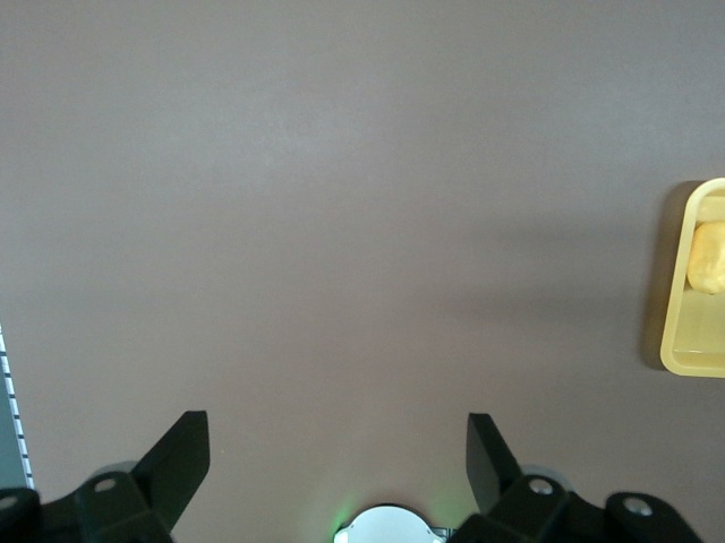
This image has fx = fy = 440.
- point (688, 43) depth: 20.5in.
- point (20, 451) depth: 30.1in.
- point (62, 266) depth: 26.7in.
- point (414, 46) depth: 21.8in.
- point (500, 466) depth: 4.6in.
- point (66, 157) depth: 25.1in.
